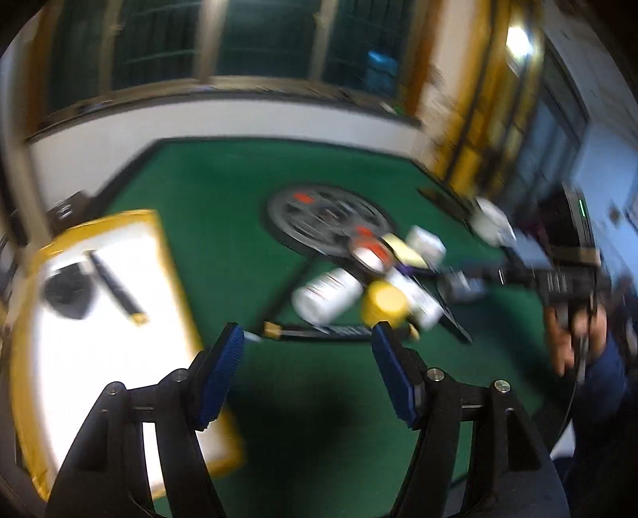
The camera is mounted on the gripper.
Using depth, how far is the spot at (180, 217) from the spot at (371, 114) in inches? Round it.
53

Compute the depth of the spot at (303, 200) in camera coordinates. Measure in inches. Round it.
16

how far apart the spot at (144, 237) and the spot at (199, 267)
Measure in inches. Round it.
4

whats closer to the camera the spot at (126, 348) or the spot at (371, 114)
spot at (126, 348)

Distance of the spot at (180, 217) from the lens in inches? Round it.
13

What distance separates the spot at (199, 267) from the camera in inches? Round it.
10

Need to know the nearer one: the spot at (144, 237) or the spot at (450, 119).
spot at (144, 237)

